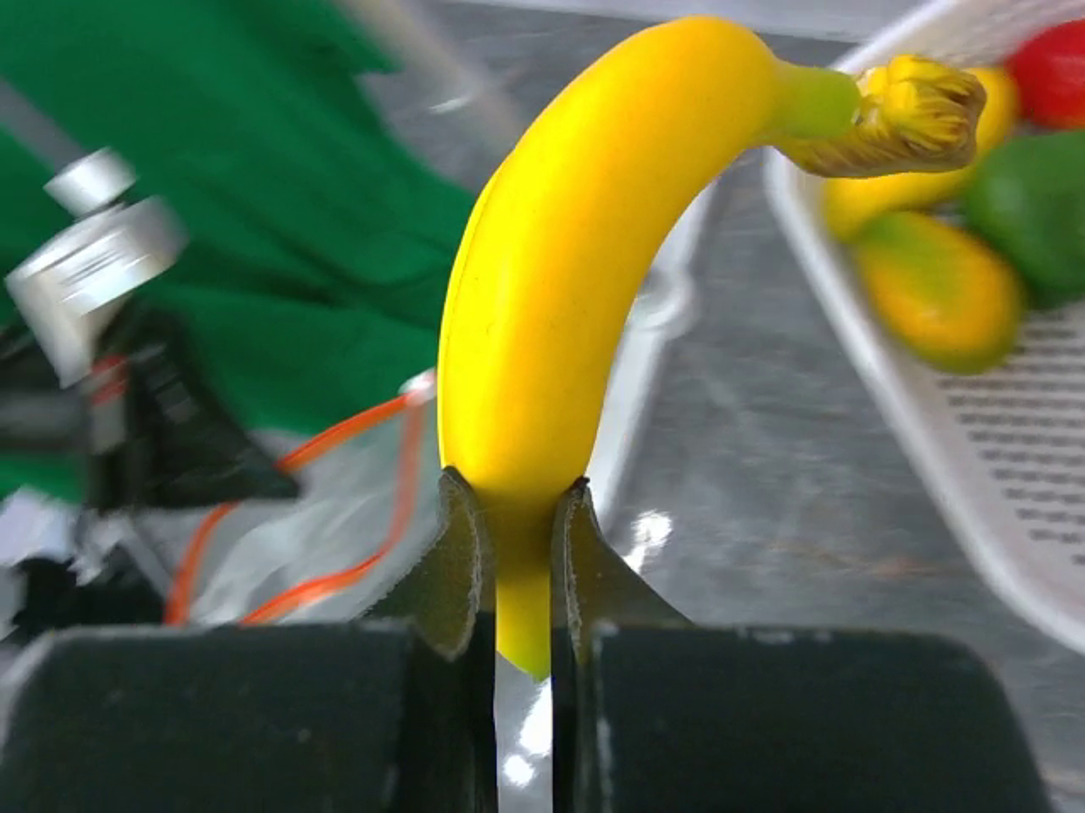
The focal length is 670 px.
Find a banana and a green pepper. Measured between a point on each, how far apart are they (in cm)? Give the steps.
Banana: pixel (578, 210), depth ≈ 11.7 cm
Green pepper: pixel (1026, 190), depth ≈ 34.6 cm
Difference across the image ≈ 26.3 cm
Depth difference = 34.6 - 11.7 = 22.9 cm
Straight-line distance = √(difference across the image² + depth difference²) = √(26.3² + 22.9²) = 34.9 cm
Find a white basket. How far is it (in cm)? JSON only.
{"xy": [992, 441], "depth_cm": 37.8}
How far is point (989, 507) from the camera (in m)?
0.368
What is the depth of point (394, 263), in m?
0.576
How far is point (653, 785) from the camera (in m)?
0.030
